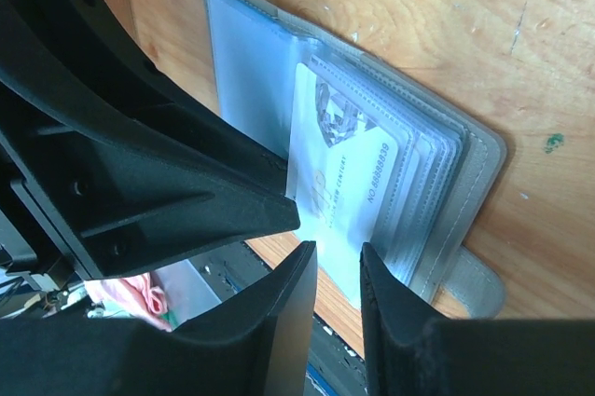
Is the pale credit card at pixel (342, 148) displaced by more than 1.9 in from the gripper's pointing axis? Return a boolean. false
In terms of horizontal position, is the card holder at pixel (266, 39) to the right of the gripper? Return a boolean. false
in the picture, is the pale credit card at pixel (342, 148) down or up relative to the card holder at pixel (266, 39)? down
